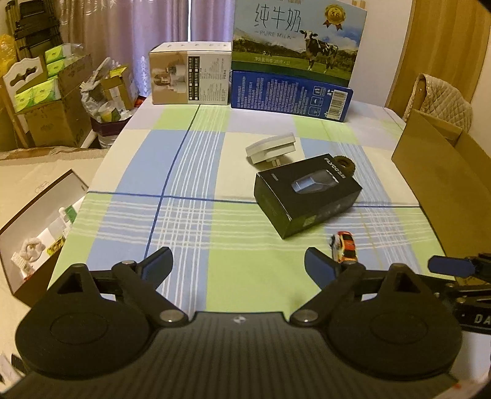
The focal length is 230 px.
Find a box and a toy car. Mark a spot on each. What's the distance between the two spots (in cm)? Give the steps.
Box: at (299, 194), depth ≈ 26.4 cm
Toy car: at (341, 241), depth ≈ 25.0 cm
Difference in the image plane ≈ 7.6 cm
Depth difference = 26.4 − 25.0 = 1.4 cm
Distance = √(difference in the image plane² + depth difference²) = √(7.6² + 1.4²) = 7.7 cm
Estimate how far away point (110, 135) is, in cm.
91.8
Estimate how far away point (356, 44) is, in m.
0.367
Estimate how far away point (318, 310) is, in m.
0.062
